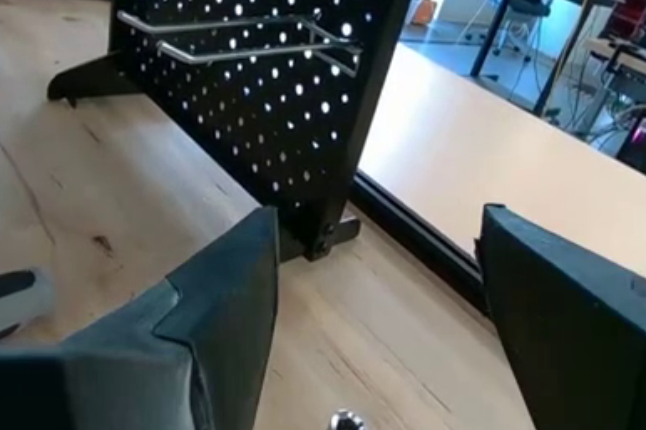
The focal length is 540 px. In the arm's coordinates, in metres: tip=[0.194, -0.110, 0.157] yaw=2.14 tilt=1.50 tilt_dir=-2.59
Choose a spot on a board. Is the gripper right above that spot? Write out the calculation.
Board: pixel (243, 99)
Where the gripper would land: below the picture
Error right in the picture ≈ -0.051 m
Error up in the picture ≈ 0.268 m
Picture right, in the arm's axes = (cos(yaw), sin(yaw)) = (cos(2.14), sin(2.14)) = (-0.539, 0.842)
Picture up, in the arm's axes = (-sin(yaw), cos(yaw)) = (-0.842, -0.539)
Move = error right × picture right + error up × picture up = -0.051 × (-0.539, 0.842) + 0.268 × (-0.842, -0.539) = (-0.198, -0.187) m
New position = tip + move = (0.194, -0.110) + (-0.198, -0.187) = (-0.004, -0.297) m
Distance to move = √((-0.198)² + (-0.187)²) = 0.272 m
Lined up (within 0.02 m)? 0.272 ≥ 0.02, so no
